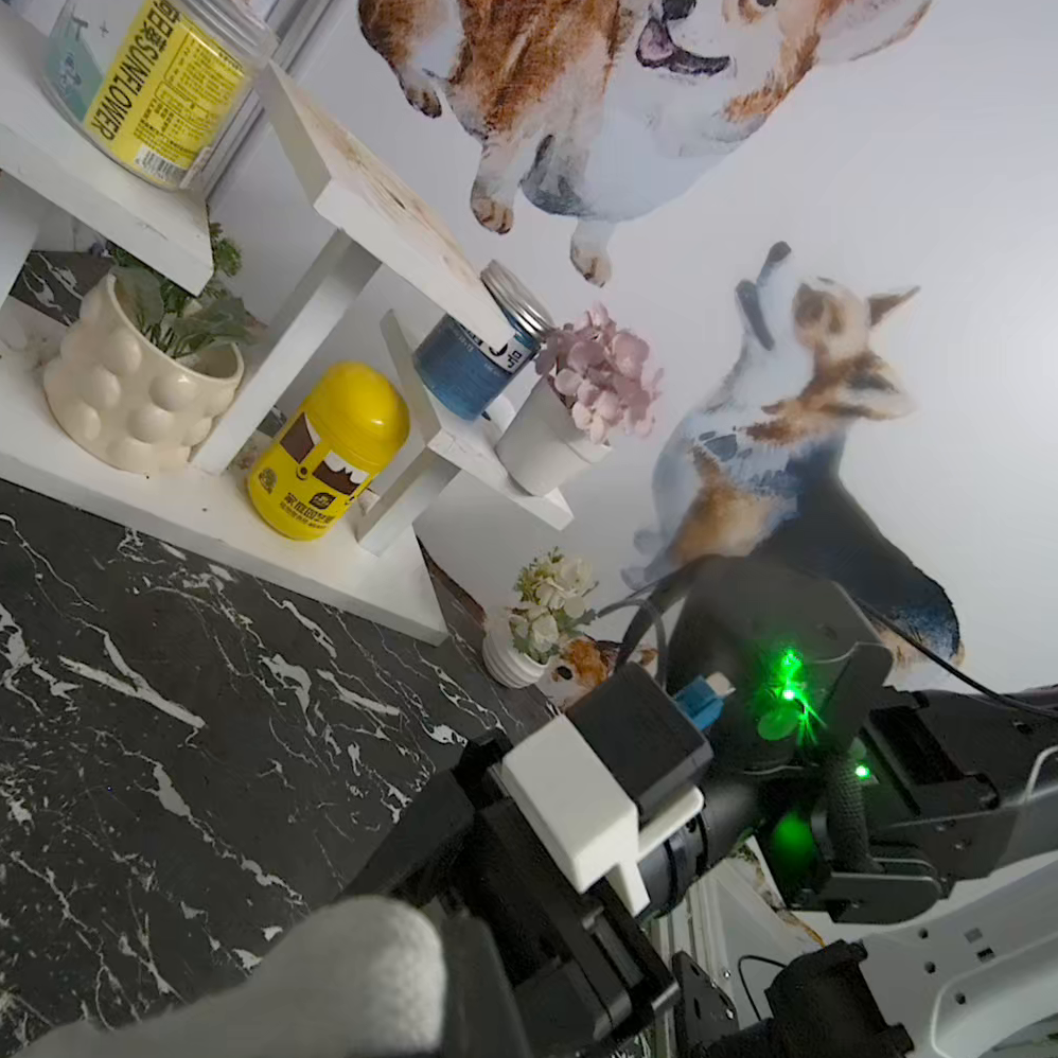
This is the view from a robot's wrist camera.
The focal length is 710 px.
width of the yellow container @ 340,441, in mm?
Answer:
The yellow container @ 340,441: about 67 mm.
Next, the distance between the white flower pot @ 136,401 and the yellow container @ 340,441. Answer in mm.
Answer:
Roughly 130 mm.
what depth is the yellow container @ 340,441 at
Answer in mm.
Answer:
That's 485 mm.
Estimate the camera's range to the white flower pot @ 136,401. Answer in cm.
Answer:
Roughly 41.6 cm.
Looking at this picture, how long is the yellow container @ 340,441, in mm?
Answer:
around 128 mm
